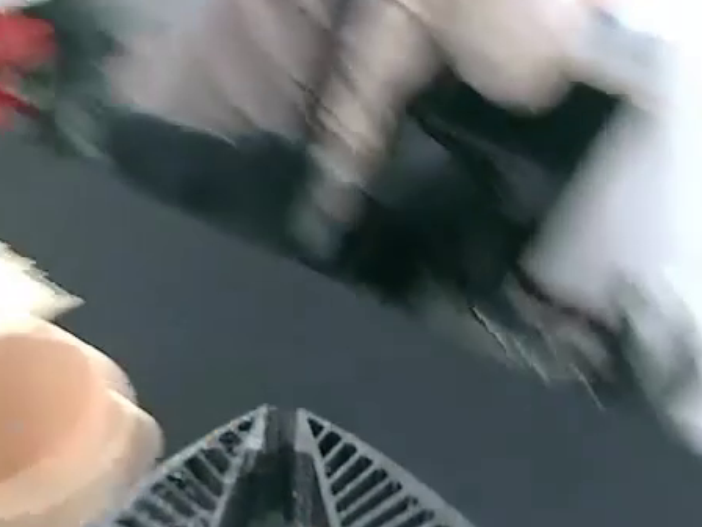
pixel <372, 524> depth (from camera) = 9.7 cm
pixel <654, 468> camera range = 49.0 cm
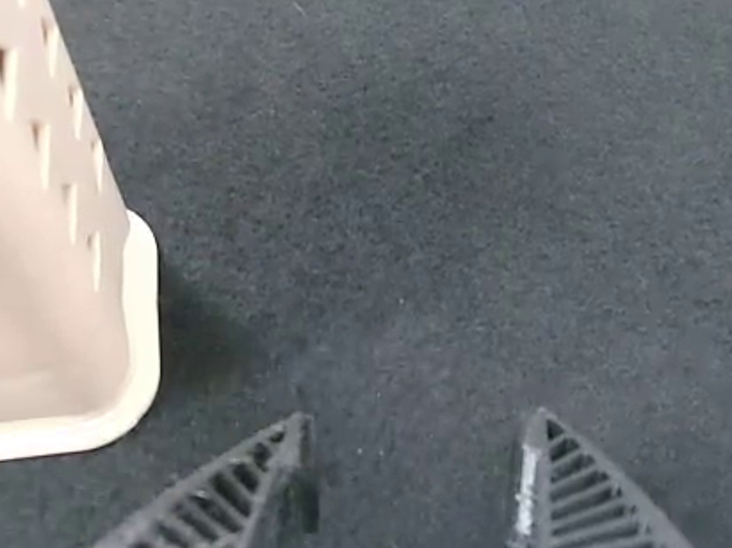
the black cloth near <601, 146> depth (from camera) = 22.2 cm
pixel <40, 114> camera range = 13.4 cm
